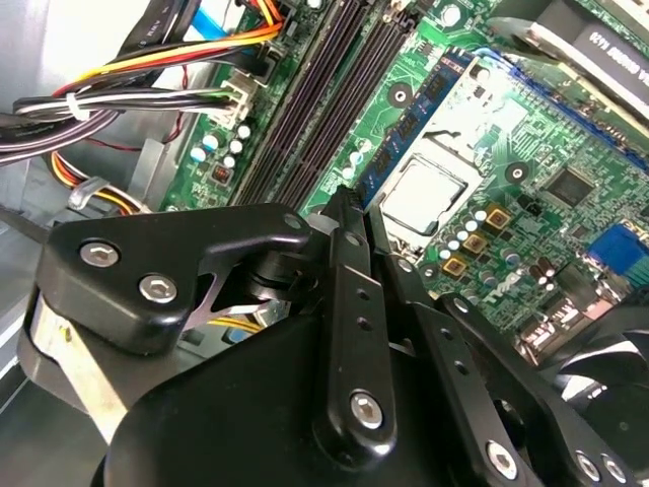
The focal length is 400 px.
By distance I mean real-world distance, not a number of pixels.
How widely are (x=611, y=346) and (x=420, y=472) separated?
0.174m

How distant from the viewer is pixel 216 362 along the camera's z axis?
0.227 ft

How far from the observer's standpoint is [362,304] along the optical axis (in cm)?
9.2

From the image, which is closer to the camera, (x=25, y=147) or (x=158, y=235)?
(x=158, y=235)

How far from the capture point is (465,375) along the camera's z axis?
84mm

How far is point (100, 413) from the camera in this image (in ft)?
0.224

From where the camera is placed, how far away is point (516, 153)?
0.205 m

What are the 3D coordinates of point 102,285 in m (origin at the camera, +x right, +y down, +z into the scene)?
(-0.038, 0.008, 0.068)

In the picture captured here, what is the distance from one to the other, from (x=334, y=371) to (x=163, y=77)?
0.191 metres

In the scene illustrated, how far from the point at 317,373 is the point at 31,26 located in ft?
0.767

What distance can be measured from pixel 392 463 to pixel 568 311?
0.229 m

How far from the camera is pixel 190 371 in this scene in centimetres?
6.6

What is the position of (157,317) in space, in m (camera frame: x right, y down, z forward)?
(-0.028, 0.013, 0.068)

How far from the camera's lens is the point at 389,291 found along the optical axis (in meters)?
0.116

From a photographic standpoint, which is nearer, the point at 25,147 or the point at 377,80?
the point at 25,147

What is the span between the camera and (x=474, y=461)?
0.064 metres

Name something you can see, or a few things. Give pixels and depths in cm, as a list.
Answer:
- motherboard (527,152): 20.4 cm
- processor (425,198): 21.4 cm

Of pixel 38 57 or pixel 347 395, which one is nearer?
pixel 347 395
